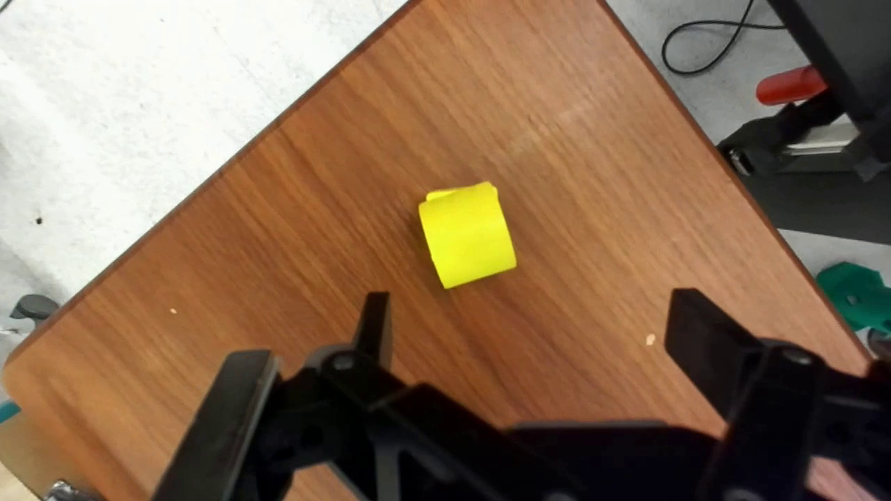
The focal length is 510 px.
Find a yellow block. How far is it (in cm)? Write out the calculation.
Pixel: (468, 235)
Edges: (453, 188), (480, 279)
Apparent span = √((480 − 453)² + (279 − 188)²) = 95 px
Physical span ≈ 3.6 cm
Distance from the camera = focal length × physical span ÷ apparent span = 510 × 3.6 ÷ 95 = 19.3 cm
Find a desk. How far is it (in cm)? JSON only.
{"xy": [300, 229], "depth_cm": 23.8}
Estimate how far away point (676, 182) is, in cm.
23.0
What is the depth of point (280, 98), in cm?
94.2
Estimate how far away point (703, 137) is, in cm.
22.8
